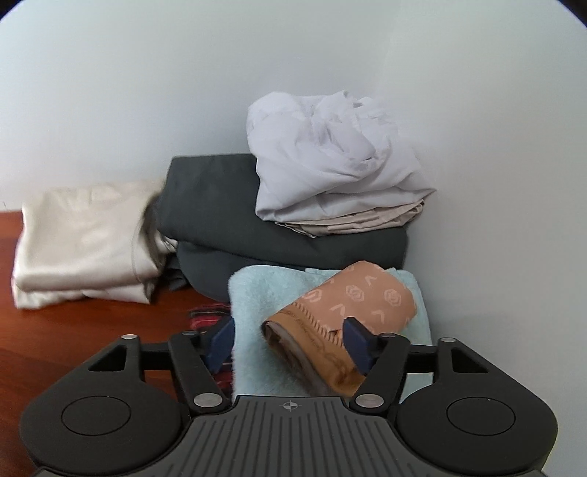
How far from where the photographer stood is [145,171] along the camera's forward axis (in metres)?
0.448

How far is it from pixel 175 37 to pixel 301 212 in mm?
355

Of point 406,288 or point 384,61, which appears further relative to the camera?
point 384,61

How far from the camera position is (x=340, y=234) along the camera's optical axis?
1.059 feet

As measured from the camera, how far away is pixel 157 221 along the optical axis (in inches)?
10.98

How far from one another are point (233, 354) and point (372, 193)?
0.735 ft

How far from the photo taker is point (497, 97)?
0.622ft

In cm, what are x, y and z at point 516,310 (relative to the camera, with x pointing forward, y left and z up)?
(18.8, -20.6, -5.1)

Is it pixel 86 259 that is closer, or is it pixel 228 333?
pixel 228 333

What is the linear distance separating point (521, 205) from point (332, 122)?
227mm

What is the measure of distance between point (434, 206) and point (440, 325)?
14.5 cm

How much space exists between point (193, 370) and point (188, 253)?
28.2 cm

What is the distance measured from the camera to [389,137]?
311 millimetres

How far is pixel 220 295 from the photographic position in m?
0.296

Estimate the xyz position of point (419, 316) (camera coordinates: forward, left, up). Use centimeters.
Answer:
(25.8, -13.1, -6.3)

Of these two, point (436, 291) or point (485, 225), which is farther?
point (436, 291)

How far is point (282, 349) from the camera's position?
0.189 meters

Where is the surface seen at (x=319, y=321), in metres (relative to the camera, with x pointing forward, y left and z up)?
(0.199, -0.019, -0.049)

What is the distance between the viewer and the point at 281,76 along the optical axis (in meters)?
0.384

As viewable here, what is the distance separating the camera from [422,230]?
329mm

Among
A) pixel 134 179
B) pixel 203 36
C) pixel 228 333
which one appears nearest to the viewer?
pixel 228 333

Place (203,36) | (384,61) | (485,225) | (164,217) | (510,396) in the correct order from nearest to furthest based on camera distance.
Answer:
(510,396), (485,225), (164,217), (203,36), (384,61)

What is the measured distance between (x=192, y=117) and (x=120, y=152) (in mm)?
155
